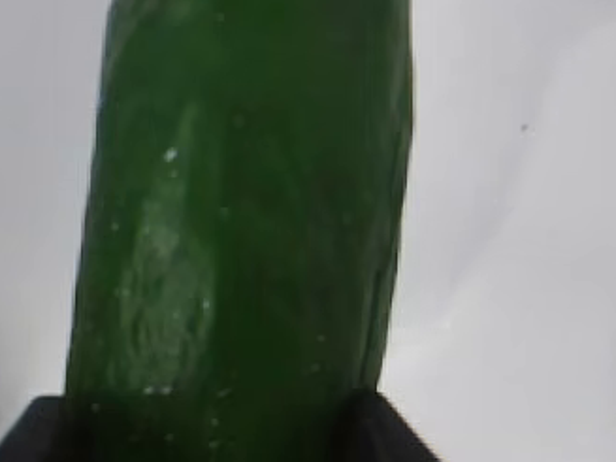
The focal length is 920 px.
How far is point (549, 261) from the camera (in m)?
0.232
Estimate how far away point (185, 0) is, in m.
0.105
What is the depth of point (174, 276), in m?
0.105
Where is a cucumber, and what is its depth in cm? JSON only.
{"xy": [247, 206], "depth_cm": 10.4}
